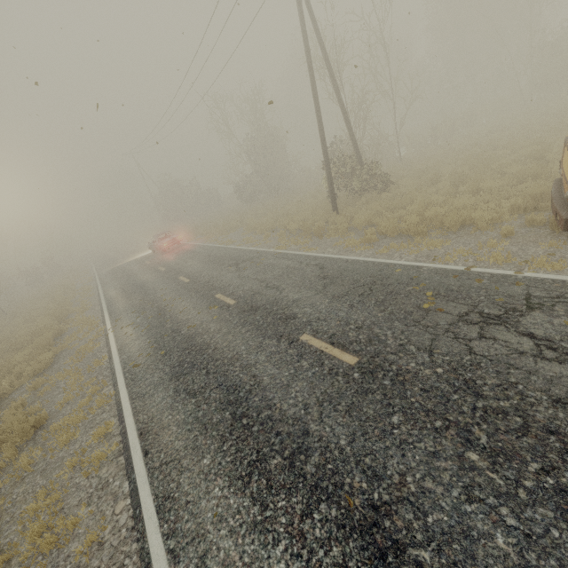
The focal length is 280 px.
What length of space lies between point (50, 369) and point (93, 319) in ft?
11.8

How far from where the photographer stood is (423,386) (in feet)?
13.0

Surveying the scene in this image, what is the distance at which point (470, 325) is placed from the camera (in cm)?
470

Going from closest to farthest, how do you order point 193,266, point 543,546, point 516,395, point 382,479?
point 543,546 < point 382,479 < point 516,395 < point 193,266

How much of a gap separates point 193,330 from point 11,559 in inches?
200

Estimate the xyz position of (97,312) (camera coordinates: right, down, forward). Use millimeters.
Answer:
(-9754, 1506, 14828)

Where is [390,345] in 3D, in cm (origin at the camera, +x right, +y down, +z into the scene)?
(183, 107, 491)

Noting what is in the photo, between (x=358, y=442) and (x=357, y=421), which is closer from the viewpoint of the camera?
(x=358, y=442)

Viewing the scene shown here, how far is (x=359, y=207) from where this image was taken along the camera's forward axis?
14.8 meters

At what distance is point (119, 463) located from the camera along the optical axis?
5.05m

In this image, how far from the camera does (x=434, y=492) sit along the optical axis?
2.89m

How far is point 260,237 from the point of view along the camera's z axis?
17.0 meters

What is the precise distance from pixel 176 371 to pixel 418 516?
18.1 ft

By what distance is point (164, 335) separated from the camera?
866cm

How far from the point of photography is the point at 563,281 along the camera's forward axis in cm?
495

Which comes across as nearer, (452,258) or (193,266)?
(452,258)

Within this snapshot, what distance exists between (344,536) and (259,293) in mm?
6603

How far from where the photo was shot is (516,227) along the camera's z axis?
7.46 meters

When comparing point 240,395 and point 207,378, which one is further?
point 207,378

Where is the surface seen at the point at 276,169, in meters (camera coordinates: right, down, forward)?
(-0.72, -10.85, 27.03)

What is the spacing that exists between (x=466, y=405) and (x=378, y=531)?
179 centimetres

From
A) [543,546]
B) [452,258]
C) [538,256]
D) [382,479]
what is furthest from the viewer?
[452,258]
